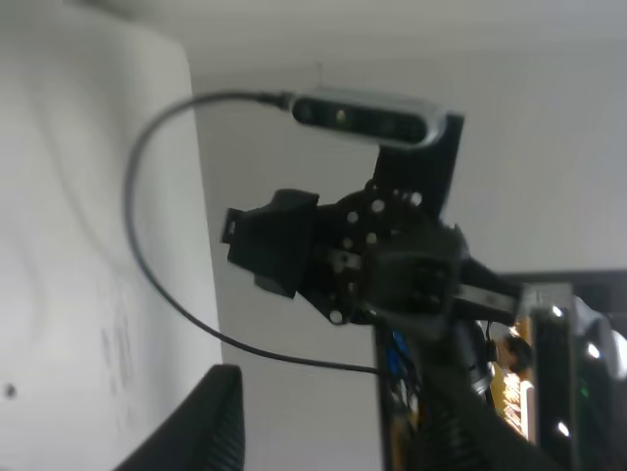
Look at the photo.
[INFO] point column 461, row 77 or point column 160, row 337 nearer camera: point column 160, row 337
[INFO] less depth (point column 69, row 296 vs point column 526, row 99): point column 69, row 296
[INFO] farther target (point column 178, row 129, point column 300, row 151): point column 300, row 151
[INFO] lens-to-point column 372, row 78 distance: 37.5 inches
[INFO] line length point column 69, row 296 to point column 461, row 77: 27.9 inches
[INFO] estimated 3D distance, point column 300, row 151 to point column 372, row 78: 6.5 inches
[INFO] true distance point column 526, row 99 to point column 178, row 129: 21.7 inches
